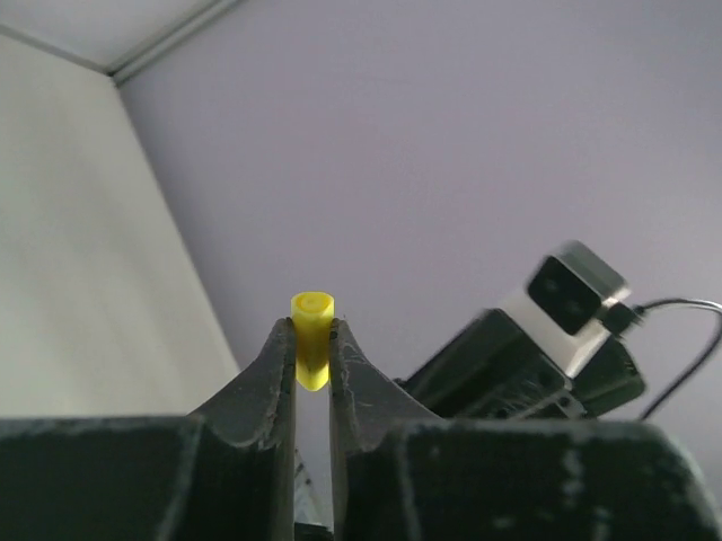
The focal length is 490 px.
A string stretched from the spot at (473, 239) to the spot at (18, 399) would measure 61.9 cm.
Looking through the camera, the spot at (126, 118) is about 78.9 cm away.
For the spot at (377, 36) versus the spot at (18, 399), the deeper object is the spot at (377, 36).
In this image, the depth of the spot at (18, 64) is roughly 59.8 cm.
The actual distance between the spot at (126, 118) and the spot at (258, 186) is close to 25.1 cm.
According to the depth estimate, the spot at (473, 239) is 76.2 cm from the camera.
